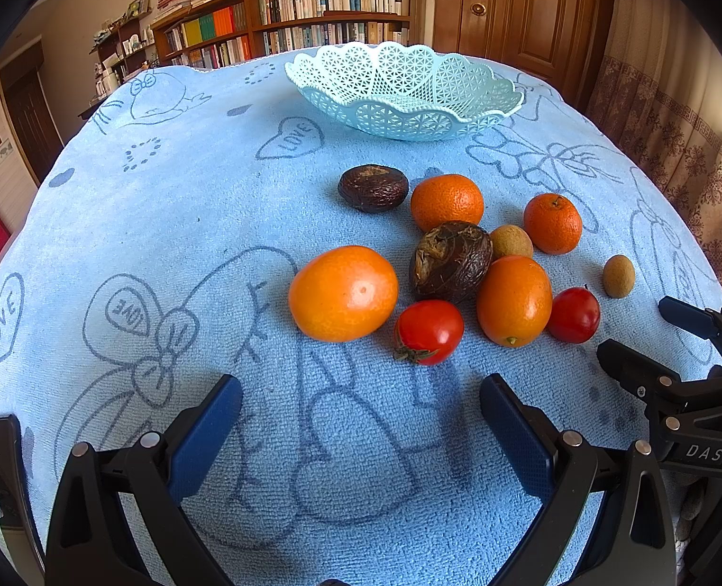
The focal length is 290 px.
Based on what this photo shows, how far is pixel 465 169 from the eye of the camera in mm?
200

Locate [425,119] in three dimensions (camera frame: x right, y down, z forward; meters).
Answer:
(0.042, -0.111, 0.160)

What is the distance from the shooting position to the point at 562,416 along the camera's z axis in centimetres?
9.7

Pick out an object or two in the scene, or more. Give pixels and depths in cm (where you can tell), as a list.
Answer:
- wooden door (519, 29)
- pale blue lattice basket (409, 118): 16.2 cm
- dark wrinkled fruit (450, 260): 11.4 cm
- big orange fruit (343, 293): 10.3 cm
- red tomato (428, 331): 10.3 cm

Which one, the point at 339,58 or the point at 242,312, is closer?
the point at 242,312

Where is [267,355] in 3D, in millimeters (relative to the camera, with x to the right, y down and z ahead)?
(-40, 26, 117)

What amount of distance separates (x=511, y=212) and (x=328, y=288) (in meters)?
0.144

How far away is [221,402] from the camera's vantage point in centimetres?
8.8

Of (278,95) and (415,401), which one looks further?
(278,95)

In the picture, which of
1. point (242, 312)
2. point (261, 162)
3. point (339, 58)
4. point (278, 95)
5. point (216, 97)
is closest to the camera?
point (242, 312)

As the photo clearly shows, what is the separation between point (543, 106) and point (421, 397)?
1.496 ft

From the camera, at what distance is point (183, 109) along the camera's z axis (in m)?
0.310

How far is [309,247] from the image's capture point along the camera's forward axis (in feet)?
0.505

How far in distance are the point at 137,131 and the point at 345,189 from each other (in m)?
0.321

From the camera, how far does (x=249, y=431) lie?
0.320 ft

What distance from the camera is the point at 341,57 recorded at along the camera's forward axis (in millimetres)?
249

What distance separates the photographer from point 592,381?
0.343 ft

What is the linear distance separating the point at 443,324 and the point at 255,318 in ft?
0.269
